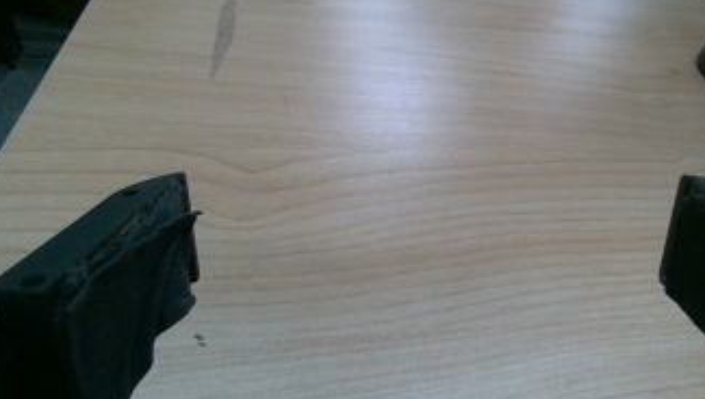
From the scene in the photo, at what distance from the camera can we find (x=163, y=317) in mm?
82

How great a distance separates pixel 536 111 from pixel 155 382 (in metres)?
0.217

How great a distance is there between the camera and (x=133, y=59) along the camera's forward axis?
23.4cm

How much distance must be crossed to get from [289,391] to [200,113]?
13.1 centimetres

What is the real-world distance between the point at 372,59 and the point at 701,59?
24.6cm

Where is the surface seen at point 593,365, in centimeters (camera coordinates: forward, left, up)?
(15.0, -7.8, -5.4)

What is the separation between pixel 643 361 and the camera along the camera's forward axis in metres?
0.153

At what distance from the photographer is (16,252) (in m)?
0.155

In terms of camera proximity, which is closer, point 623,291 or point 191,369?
point 191,369

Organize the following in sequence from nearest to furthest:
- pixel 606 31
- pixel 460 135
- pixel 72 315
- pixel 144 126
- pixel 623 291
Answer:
pixel 72 315 < pixel 623 291 < pixel 144 126 < pixel 460 135 < pixel 606 31

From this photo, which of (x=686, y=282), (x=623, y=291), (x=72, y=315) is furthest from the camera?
(x=623, y=291)

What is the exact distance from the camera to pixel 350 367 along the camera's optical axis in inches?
5.55

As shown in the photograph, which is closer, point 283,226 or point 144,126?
point 283,226

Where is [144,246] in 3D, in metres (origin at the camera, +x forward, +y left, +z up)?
(0.073, 0.031, -0.007)

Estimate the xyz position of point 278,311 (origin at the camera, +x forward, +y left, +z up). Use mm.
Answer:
(151, 23, -35)

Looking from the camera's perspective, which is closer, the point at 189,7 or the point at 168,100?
the point at 168,100

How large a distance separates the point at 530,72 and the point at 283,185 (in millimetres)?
179

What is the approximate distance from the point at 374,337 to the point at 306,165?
80 millimetres

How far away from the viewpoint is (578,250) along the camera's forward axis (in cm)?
18.4

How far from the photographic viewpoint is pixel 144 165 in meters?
0.187

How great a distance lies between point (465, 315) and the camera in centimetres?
15.8

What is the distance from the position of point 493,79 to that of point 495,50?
0.037 meters

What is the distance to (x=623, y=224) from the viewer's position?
0.649 feet
